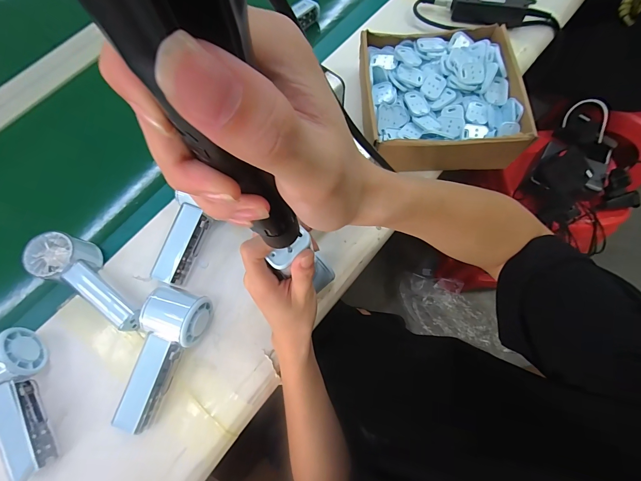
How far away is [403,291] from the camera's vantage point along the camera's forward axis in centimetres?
108.0

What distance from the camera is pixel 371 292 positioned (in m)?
1.124

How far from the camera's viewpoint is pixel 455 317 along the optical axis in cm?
105.2

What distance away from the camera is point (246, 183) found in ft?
0.427

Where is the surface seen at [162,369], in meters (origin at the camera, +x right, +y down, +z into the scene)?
(-0.172, 0.141, 0.342)

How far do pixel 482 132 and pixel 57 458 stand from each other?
627 millimetres

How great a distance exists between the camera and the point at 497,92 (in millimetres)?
426

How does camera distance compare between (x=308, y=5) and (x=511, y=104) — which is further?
(x=308, y=5)

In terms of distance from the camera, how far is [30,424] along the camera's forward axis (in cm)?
33.1

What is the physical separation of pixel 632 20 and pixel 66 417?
3.840 ft

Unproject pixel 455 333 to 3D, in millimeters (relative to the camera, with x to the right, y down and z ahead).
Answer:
(453, 310, 1048)

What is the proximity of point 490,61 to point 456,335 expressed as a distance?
0.865m

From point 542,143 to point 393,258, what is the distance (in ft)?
1.730

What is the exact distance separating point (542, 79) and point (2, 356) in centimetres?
117.3

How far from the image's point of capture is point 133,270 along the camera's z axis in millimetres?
411

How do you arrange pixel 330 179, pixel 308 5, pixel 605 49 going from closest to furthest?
pixel 330 179 < pixel 308 5 < pixel 605 49

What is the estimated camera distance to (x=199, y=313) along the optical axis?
0.351 meters

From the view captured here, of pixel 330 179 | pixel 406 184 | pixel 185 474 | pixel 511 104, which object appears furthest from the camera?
pixel 511 104

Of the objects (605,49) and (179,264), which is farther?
(605,49)

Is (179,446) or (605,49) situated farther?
(605,49)

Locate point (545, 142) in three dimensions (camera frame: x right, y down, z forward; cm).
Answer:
(52.0, -22.7, 72.3)

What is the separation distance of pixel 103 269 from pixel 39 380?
5.44 inches

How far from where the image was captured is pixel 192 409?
35.0cm
